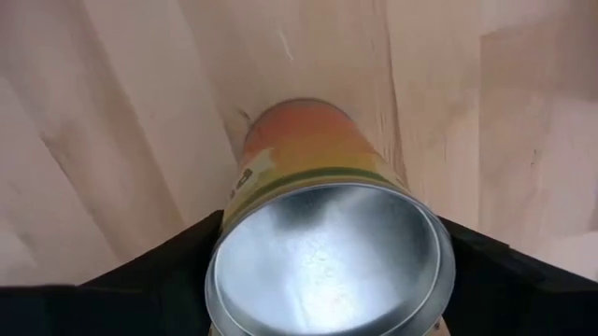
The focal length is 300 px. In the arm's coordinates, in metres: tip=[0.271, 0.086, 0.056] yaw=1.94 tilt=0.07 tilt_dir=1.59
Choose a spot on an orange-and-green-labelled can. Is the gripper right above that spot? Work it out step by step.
Orange-and-green-labelled can: pixel (327, 252)
Where the gripper would land: (325, 221)
Gap right in the image ≈ -0.003 m
Gap up in the image ≈ 0.004 m
Image right, in the arm's axes = (cos(yaw), sin(yaw)) = (cos(1.94), sin(1.94)) = (-0.361, 0.933)
Image up, in the arm's axes = (-sin(yaw), cos(yaw)) = (-0.933, -0.361)
Move = gap right * image right + gap up * image up = -0.003 * (-0.361, 0.933) + 0.004 * (-0.933, -0.361) = (-0.003, -0.004) m
New position = tip + move = (0.271, 0.086) + (-0.003, -0.004) = (0.268, 0.082) m
Length of the move = sqrt((-0.003)^2 + (-0.004)^2) = 0.005 m
Lined up (within 0.02 m)? 0.005 < 0.02, so yes
